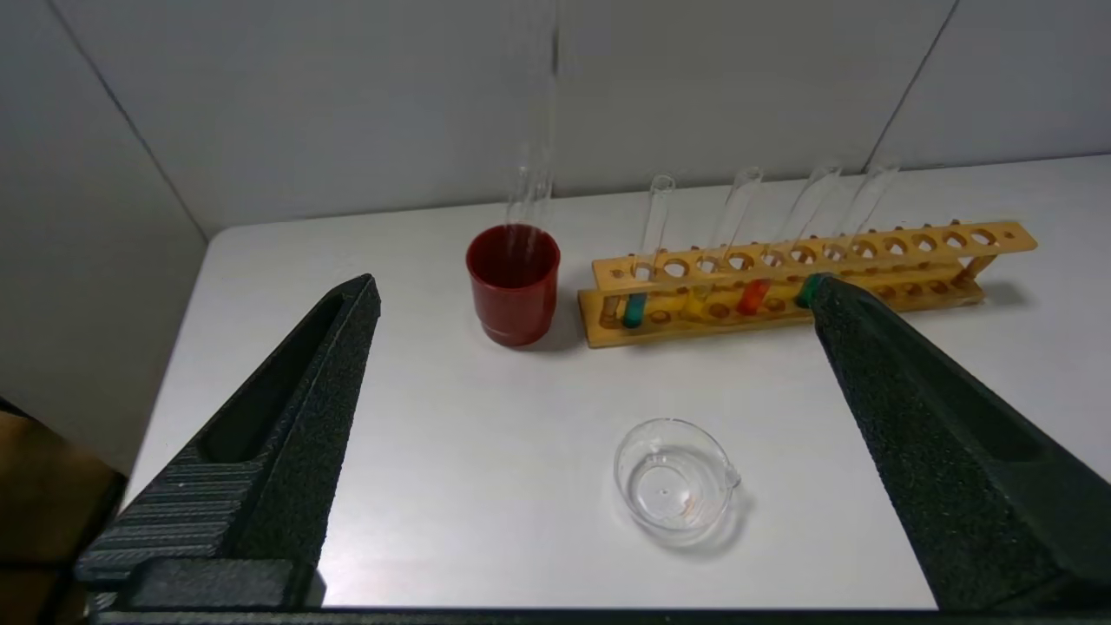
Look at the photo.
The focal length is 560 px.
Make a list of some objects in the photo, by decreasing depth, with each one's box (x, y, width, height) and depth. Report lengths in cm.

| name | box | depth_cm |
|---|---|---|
| glass test tube | [823, 162, 77, 99] | 65.6 |
| glass test tube | [737, 164, 104, 151] | 65.5 |
| glass test tube | [685, 167, 78, 150] | 62.2 |
| wooden test tube rack | [578, 220, 459, 127] | 54.9 |
| red cup | [466, 224, 95, 122] | 53.1 |
| glass test tube | [622, 174, 53, 155] | 46.6 |

